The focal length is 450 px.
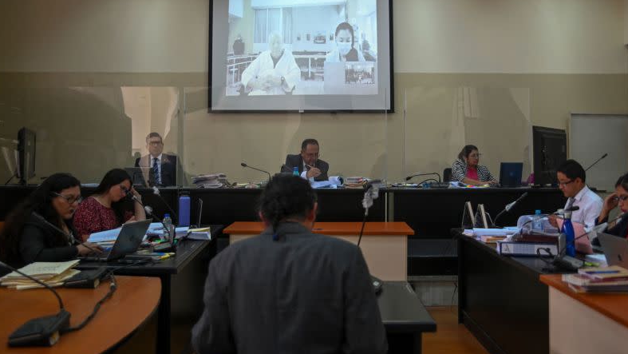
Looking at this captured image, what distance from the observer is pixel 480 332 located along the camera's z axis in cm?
319

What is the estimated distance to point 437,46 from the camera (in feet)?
18.9

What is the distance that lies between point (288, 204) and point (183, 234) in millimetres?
2008

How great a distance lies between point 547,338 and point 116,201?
2.94 meters

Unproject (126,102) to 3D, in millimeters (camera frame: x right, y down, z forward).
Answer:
(-2057, -816, 4976)

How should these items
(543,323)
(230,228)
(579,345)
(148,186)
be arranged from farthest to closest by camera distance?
(148,186)
(230,228)
(543,323)
(579,345)

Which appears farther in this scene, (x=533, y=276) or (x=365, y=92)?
(x=365, y=92)

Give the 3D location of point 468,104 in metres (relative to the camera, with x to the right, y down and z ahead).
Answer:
(1.94, -0.91, 5.60)

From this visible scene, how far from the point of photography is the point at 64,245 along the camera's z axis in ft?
8.43

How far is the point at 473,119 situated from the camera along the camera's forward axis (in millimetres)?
5574

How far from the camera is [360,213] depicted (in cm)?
401

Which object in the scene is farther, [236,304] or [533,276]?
[533,276]

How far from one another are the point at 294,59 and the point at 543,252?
4.03 metres

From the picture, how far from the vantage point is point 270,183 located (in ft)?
4.73

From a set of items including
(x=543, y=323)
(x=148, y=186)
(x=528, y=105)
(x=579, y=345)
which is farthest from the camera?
(x=528, y=105)

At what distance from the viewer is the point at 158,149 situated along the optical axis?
15.2 ft

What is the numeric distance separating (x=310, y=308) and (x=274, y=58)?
16.1 ft

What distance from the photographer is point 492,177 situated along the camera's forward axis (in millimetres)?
5132

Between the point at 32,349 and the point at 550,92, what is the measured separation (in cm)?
610

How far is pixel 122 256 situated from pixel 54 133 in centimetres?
323

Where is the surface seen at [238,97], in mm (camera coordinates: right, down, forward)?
(-960, -1014, 5717)

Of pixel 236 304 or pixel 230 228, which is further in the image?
pixel 230 228

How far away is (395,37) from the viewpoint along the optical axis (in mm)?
5737
